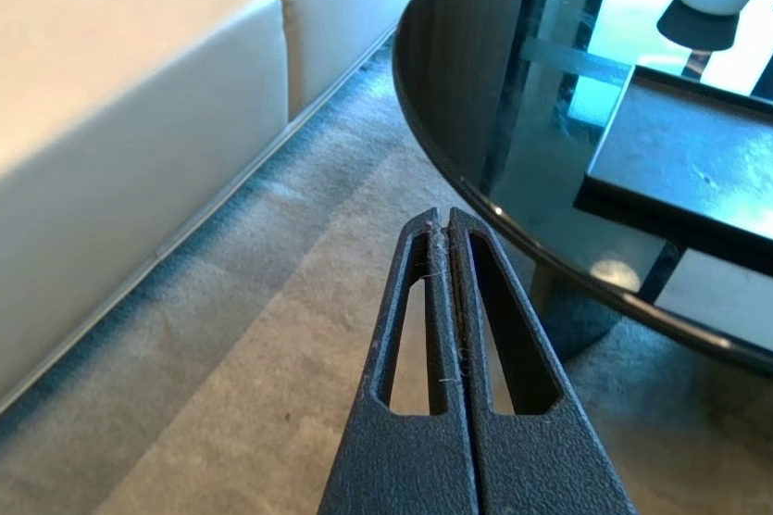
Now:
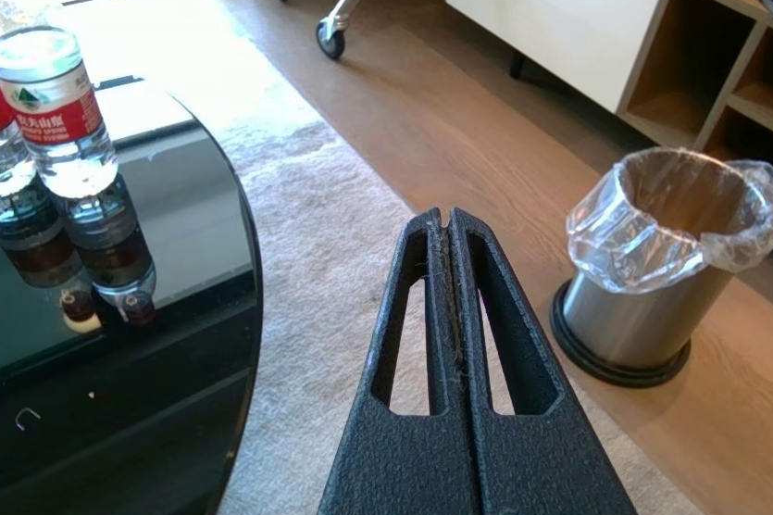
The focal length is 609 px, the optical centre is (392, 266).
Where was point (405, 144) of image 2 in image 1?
hidden
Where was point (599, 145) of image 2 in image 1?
out of view
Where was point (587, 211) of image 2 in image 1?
out of view
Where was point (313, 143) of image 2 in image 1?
hidden
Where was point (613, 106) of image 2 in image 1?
out of view
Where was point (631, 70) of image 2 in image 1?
out of view
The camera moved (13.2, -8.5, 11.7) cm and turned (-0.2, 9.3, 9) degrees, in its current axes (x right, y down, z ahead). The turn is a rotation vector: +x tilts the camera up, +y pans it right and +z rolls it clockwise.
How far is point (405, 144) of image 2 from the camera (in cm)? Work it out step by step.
Match in image 1: hidden, so can't triangulate
Estimated depth: about 135.0 cm
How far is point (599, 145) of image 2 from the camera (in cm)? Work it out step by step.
Match in image 1: out of view, so can't triangulate
Estimated depth: about 138.8 cm
